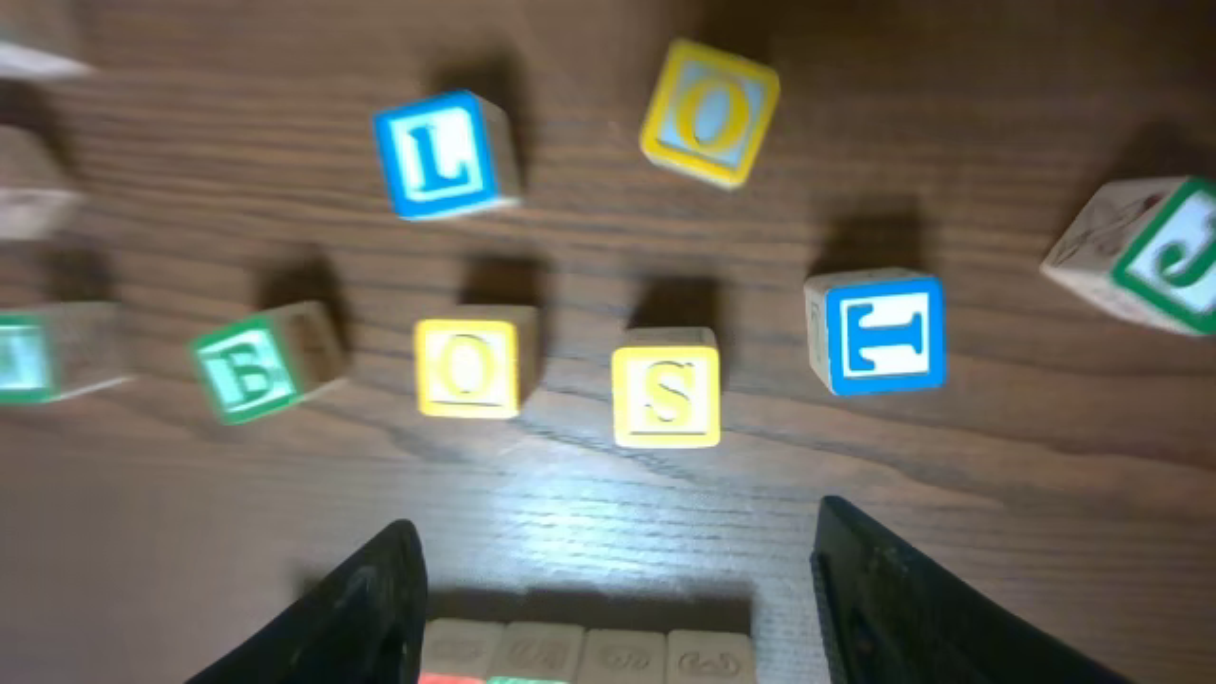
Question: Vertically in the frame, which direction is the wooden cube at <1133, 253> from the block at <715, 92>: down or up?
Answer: down

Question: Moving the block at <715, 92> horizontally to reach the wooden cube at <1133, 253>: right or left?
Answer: right

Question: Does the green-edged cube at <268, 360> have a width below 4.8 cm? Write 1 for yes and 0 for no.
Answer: 1

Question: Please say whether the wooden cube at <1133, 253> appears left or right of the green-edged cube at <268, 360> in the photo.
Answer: right

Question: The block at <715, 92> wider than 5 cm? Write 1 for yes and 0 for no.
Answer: 0

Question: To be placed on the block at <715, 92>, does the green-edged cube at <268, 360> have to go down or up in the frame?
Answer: up

